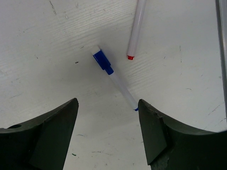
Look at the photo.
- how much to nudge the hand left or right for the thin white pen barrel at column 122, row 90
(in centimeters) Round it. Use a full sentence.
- Compared with the fingertips, the thin white pen barrel at column 122, row 90 sits off to the side by 2 cm to the right.
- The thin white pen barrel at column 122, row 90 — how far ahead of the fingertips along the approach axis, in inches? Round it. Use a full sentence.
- Counting only the direction the gripper points, the thin white pen barrel at column 122, row 90 is ahead of the jaw tips by 2 in.
